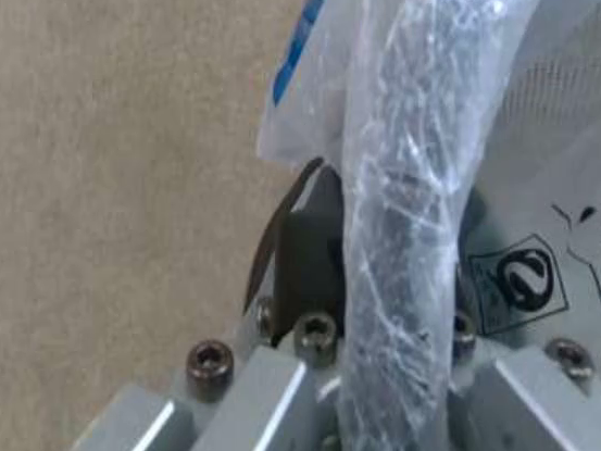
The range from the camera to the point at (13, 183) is 428 mm.
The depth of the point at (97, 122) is 452 mm.
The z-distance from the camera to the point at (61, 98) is 449 mm.
